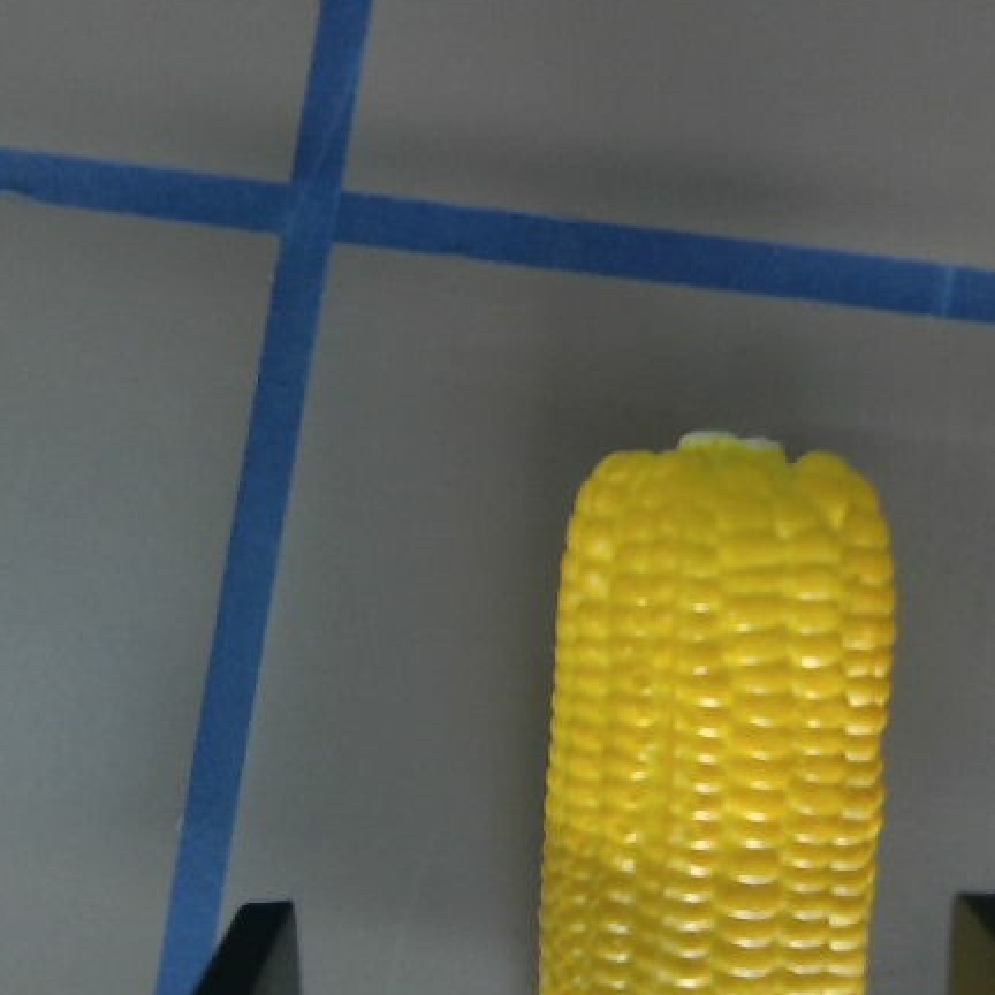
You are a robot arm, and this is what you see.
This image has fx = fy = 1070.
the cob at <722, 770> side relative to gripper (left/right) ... right
